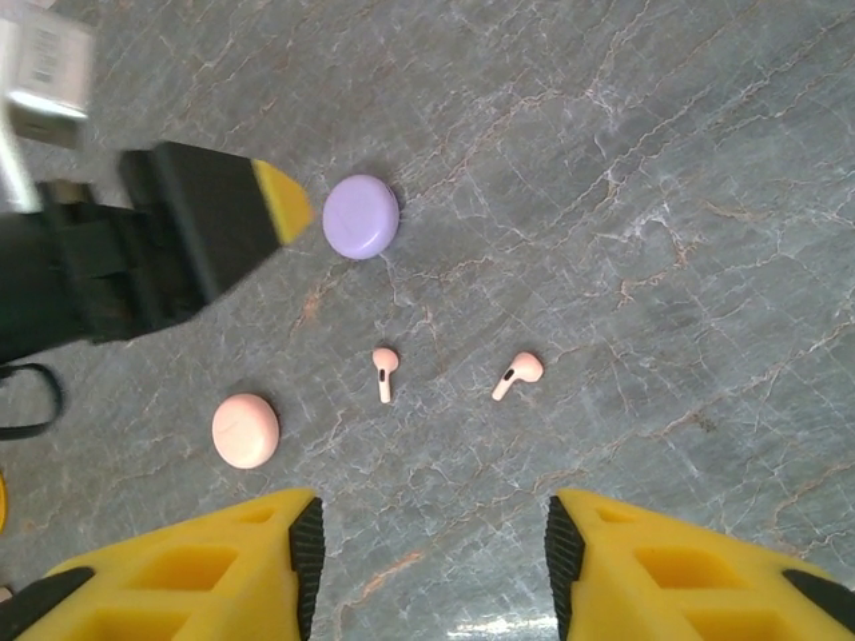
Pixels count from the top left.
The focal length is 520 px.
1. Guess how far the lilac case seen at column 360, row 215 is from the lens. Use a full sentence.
Along the camera's viewing axis, the lilac case seen at column 360, row 215 is 30.2 centimeters out.
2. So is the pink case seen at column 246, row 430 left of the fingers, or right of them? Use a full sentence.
To reach the pink case seen at column 246, row 430, the hand has to go left.
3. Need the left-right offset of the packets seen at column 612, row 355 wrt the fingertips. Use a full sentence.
I can't find the packets in this picture.
